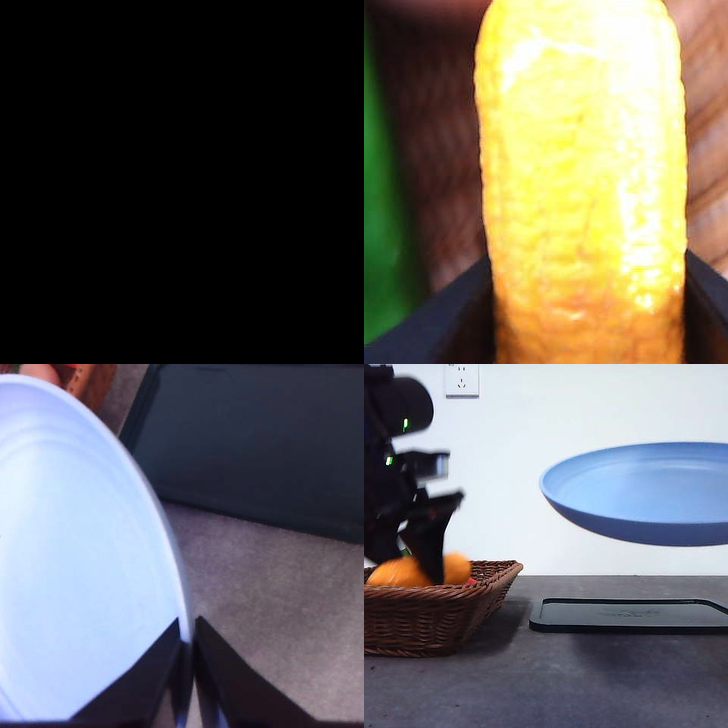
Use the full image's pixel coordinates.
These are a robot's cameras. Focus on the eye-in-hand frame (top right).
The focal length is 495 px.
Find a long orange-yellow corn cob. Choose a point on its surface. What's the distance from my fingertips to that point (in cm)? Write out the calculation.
Where the fingertips would meet: at (593, 261), depth ≈ 12.3 cm
Long orange-yellow corn cob: at (582, 195), depth ≈ 8.9 cm
Forward = object depth − fingertip depth = 8.9 − 12.3 = -3.4 cm
Right of the fingertips ≈ -0.2 cm
Down from the fingertips ≈ -2.0 cm
Total distance = √(forward² + right² + down²) = √((-3.4)² + (-0.2)² + (-2.0)²) = 3.9 cm
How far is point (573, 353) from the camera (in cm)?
8.9
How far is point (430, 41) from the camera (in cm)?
15.3
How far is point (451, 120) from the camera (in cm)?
15.6
